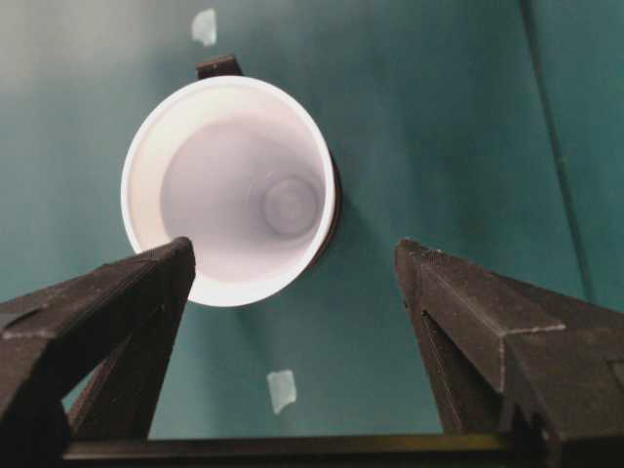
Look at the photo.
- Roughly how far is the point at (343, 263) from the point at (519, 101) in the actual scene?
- 116mm
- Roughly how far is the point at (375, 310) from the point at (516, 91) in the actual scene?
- 126mm
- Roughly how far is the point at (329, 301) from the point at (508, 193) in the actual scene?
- 101mm
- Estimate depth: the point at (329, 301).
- 306mm
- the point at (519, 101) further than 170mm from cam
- yes
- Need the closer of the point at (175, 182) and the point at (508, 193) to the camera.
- the point at (175, 182)
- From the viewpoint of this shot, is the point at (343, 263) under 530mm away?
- yes
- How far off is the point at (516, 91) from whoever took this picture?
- 307mm
